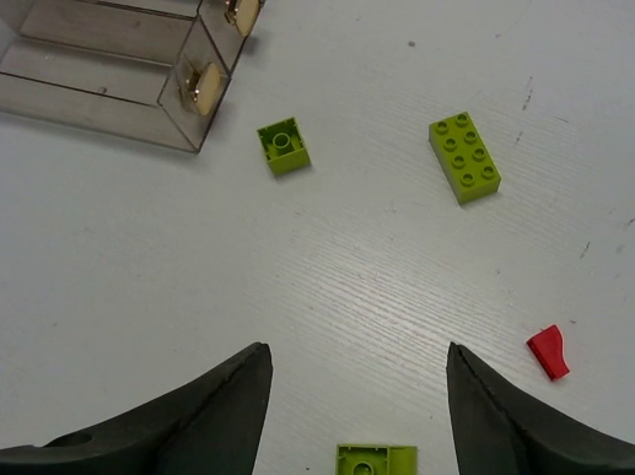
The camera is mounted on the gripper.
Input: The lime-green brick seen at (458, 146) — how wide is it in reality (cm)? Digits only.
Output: 3.4
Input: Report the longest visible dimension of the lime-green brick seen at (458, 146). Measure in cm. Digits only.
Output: 6.5
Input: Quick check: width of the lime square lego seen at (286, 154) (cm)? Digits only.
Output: 3.1
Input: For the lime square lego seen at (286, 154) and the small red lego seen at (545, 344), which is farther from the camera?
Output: lime square lego
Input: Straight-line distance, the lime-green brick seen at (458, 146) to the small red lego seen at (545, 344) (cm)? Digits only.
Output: 15.8
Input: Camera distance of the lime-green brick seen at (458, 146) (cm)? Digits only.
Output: 35.8
